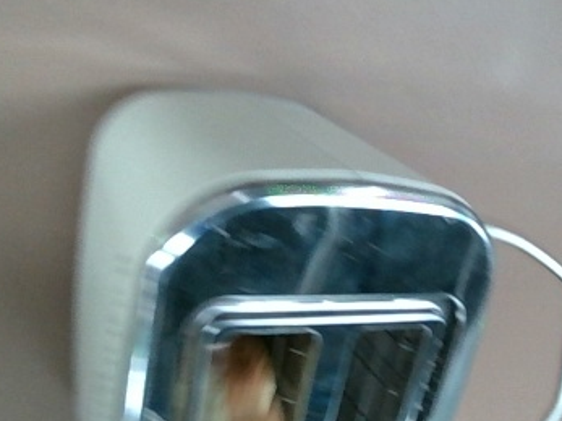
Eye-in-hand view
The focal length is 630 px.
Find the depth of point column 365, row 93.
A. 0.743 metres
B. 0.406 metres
B
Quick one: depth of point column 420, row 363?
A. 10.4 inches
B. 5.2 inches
A
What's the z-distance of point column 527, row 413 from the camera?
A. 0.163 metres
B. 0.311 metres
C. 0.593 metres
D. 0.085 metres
C
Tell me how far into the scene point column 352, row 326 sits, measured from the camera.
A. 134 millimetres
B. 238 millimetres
B
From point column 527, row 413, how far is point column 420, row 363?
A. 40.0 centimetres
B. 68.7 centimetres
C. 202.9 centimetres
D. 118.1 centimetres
A
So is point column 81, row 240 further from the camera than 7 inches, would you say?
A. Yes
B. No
A
